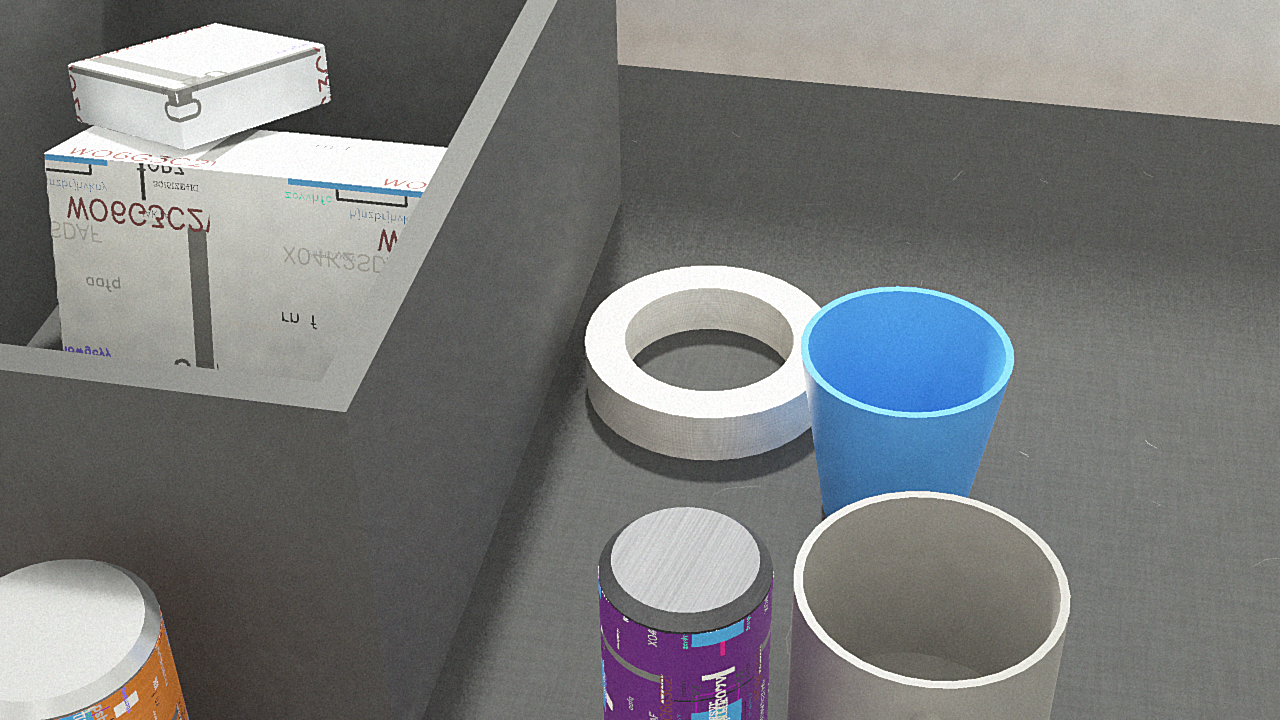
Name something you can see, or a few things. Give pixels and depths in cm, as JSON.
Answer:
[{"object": "cup", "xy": [901, 373], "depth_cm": 75.6}]

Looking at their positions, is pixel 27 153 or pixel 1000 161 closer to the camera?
pixel 27 153

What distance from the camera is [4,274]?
0.821m

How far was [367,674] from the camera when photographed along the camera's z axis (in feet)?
2.035

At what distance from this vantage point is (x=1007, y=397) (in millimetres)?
811

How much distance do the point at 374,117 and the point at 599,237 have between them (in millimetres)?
136

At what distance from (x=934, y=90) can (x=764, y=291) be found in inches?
12.43

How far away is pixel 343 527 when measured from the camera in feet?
1.893

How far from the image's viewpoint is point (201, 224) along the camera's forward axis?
775 millimetres

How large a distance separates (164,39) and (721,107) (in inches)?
12.44

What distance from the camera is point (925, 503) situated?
2.097ft

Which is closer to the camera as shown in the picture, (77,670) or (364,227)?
(77,670)

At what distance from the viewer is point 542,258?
779 mm

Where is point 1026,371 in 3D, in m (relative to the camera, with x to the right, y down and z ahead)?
(0.176, 0.005, 0.825)

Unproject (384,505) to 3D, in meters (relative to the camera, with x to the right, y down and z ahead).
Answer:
(-0.084, 0.048, 0.595)

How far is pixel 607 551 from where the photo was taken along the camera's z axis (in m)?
0.550

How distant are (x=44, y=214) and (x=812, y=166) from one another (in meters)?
0.390

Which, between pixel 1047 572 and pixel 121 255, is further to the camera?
pixel 121 255
